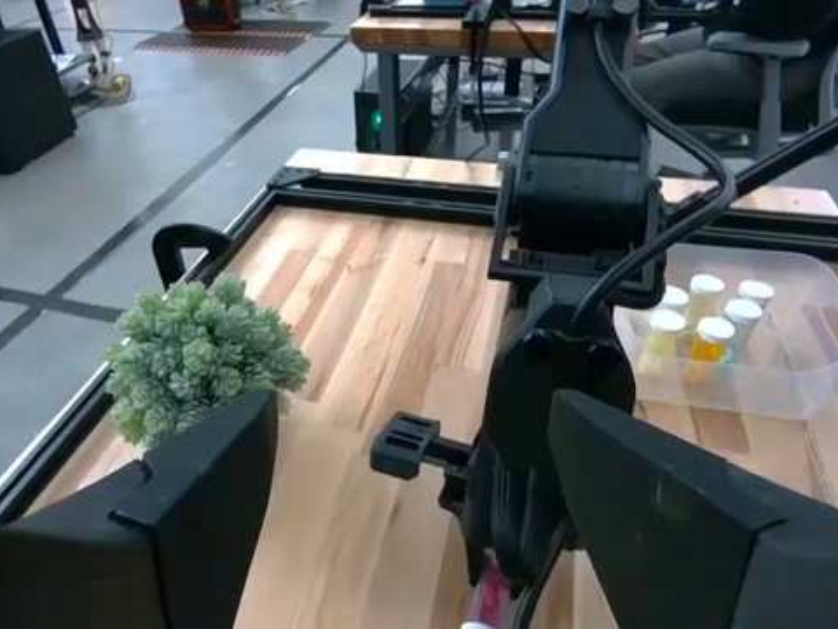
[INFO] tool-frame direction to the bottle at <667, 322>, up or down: down
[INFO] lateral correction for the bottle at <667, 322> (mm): right by 234
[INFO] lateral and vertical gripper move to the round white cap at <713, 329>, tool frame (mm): right by 266, then down by 109
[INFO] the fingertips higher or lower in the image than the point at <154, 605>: higher
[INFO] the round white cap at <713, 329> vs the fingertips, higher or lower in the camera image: higher
